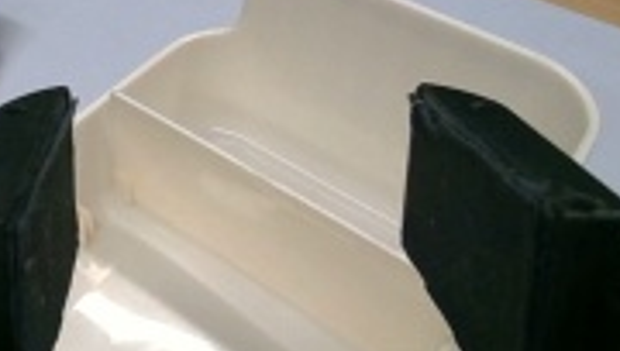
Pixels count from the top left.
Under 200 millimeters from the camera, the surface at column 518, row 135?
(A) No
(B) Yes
(B) Yes
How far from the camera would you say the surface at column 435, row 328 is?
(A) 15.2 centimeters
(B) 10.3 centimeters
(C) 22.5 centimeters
(C) 22.5 centimeters
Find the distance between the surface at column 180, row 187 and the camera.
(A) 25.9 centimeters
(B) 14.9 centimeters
(A) 25.9 centimeters
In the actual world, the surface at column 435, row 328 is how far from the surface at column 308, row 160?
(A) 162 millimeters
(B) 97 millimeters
(B) 97 millimeters
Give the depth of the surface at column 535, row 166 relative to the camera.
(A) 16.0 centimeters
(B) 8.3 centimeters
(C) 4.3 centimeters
(B) 8.3 centimeters
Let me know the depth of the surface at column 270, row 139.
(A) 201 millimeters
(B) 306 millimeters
(B) 306 millimeters
